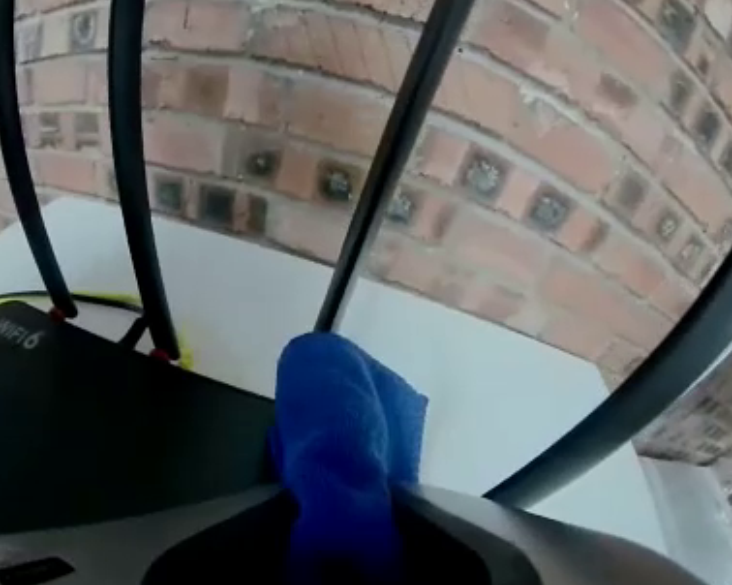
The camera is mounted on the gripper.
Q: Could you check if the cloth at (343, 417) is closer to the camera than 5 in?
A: Yes
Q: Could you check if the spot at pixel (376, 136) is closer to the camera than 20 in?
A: Yes
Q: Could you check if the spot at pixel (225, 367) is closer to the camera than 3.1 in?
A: No
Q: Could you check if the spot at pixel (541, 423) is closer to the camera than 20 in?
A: Yes
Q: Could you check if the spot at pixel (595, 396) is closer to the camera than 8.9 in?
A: No
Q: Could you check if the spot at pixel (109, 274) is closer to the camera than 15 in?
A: Yes
